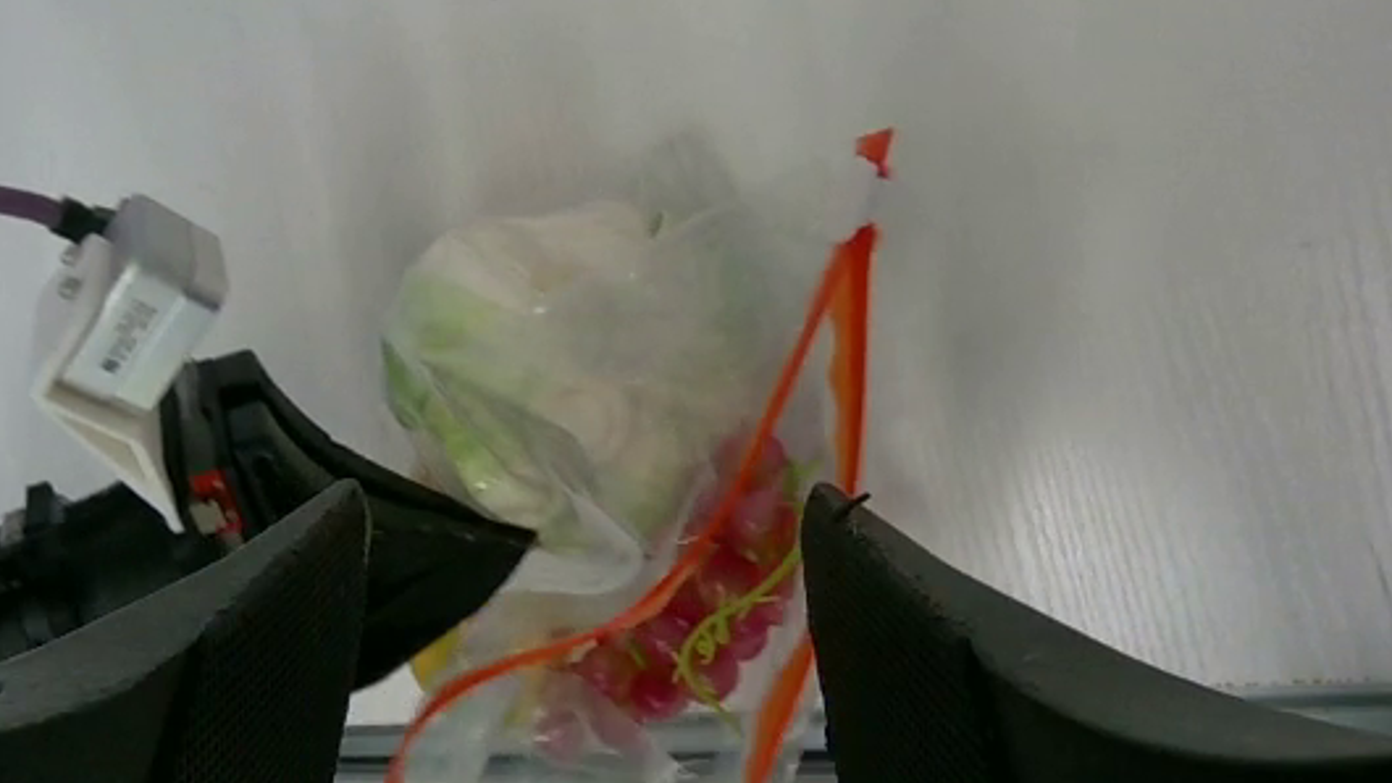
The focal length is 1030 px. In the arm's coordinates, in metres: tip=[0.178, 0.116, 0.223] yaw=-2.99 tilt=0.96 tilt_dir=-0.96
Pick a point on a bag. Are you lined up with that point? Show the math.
Bag: pixel (610, 374)
Where the gripper would land if lowered vertically: (576, 560)
Error right in the image ~ -0.112 m (measured parallel to the ground, though from here the point appears right of the landing spot)
Error up in the image ~ 0.028 m
Image right, in the arm's axes = (cos(yaw), sin(yaw)) = (cos(-2.99), sin(-2.99)) = (-0.989, -0.151)
Image up, in the arm's axes = (-sin(yaw), cos(yaw)) = (0.151, -0.989)
Move = error right * image right + error up * image up = -0.112 * (-0.989, -0.151) + 0.028 * (0.151, -0.989) = (0.115, -0.011) m
New position = tip + move = (0.178, 0.116) + (0.115, -0.011) = (0.293, 0.105) m
Length of the move = sqrt(0.115**2 + (-0.011)**2) = 0.116 m
Lined up (within 0.02 m)? 0.116 >= 0.02, so no
